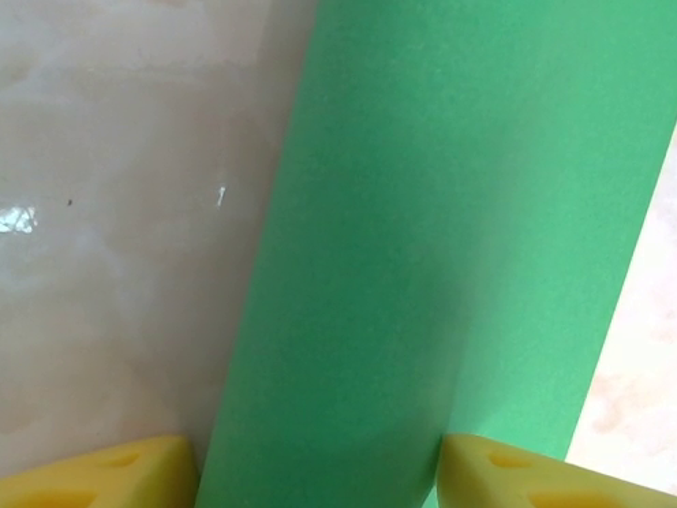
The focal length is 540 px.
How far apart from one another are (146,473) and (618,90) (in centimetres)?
10.4

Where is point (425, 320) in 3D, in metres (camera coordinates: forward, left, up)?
(0.080, -0.013, -0.010)

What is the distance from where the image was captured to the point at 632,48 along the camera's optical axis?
0.334 ft

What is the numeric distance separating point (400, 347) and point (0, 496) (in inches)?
2.23

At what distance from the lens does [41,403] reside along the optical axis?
0.081m

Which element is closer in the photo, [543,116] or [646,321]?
[543,116]

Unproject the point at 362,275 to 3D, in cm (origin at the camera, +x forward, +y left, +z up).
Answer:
(7.5, -0.3, -0.3)

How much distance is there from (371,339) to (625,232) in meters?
0.068

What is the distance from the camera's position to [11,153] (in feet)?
0.240

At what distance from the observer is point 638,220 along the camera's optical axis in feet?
0.376

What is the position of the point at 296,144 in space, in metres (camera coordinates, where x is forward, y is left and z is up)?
(0.077, 0.006, 0.016)

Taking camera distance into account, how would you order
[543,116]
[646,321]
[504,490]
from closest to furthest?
[504,490] → [543,116] → [646,321]

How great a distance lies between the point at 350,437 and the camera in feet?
0.257

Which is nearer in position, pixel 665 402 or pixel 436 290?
pixel 436 290

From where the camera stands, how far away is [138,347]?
0.084 meters

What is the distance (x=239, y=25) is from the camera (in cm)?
8.1

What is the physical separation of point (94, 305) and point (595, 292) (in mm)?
96

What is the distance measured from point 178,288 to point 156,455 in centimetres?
2.6

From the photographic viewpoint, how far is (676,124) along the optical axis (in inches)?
4.59

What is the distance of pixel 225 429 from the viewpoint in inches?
3.24

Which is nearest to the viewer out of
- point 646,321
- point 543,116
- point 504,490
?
point 504,490
